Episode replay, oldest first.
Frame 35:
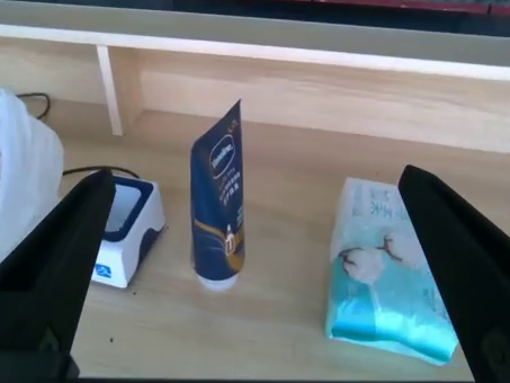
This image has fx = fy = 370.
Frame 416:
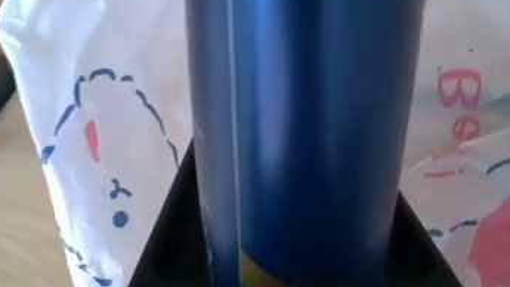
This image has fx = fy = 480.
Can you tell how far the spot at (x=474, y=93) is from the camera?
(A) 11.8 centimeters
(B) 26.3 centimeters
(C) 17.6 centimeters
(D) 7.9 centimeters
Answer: C
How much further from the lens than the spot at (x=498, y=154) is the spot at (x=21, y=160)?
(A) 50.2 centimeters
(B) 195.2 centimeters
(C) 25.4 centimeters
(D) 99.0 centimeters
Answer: C
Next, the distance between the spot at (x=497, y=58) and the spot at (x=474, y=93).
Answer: 1.5 centimeters
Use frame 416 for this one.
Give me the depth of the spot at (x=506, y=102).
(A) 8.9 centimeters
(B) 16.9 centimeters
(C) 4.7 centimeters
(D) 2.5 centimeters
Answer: B
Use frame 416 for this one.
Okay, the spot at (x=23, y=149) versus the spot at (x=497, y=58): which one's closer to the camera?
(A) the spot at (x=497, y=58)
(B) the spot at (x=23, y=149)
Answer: A
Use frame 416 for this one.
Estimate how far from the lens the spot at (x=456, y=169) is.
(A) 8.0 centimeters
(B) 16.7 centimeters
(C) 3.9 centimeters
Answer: B
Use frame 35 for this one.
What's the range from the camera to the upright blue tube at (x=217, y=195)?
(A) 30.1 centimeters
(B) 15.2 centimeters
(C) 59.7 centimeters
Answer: A
